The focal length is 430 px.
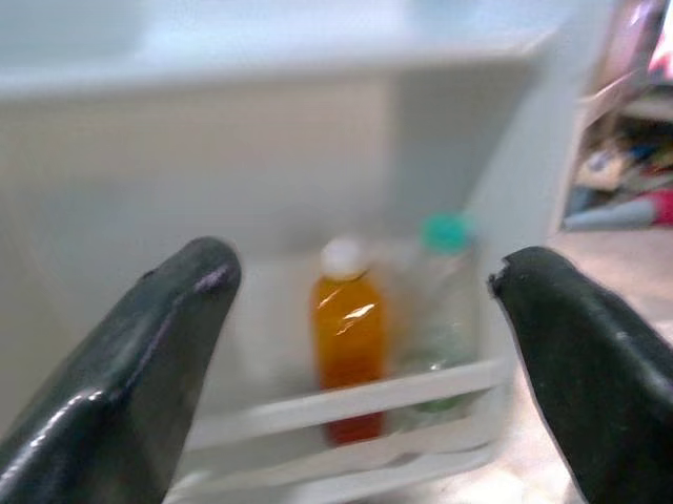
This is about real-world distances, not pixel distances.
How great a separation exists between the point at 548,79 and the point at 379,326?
190mm

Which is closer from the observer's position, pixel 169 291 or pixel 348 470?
pixel 169 291

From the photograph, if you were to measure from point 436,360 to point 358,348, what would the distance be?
61 mm

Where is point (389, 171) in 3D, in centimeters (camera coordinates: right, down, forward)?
(3.6, -5.2, 28.0)

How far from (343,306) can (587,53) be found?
0.203m

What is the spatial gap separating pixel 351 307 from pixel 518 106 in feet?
0.545

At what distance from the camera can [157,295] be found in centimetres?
7.0

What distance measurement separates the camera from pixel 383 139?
26.8cm

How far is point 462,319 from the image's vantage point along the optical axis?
0.973 feet

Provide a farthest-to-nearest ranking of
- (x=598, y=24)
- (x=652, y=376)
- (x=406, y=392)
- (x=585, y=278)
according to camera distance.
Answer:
1. (x=406, y=392)
2. (x=598, y=24)
3. (x=585, y=278)
4. (x=652, y=376)

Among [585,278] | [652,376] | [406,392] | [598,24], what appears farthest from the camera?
[406,392]

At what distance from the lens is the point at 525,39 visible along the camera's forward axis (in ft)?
0.659

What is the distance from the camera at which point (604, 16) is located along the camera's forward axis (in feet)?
0.584

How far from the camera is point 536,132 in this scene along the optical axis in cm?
22.0

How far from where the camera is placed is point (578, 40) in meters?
0.186

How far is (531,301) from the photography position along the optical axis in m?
0.087

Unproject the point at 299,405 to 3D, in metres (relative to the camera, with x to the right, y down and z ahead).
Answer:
(-0.026, 0.110, 0.297)

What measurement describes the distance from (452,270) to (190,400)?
9.34 inches

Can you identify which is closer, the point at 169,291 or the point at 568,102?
the point at 169,291

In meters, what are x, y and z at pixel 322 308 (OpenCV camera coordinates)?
(-0.010, 0.042, 0.302)

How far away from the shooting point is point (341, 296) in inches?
11.87

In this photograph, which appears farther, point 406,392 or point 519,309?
point 406,392
